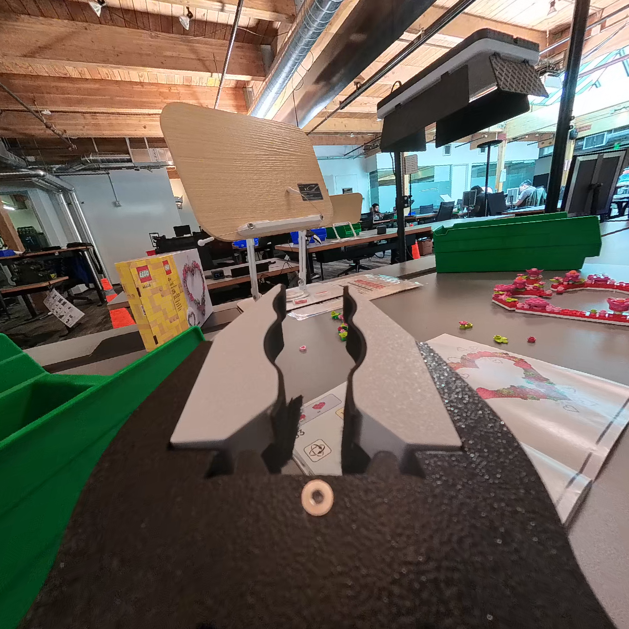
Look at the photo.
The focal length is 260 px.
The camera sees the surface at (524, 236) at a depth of 0.54 metres.
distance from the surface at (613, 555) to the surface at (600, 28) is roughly 7.45 metres
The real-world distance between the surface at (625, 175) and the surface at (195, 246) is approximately 6.04 metres.
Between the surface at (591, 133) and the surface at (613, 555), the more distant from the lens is the surface at (591, 133).
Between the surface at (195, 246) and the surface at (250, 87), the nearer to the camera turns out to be the surface at (195, 246).
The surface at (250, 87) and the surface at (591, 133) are 6.31 metres apart.
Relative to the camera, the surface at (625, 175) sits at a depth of 3.85 metres.
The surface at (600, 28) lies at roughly 4.12 metres from the camera.
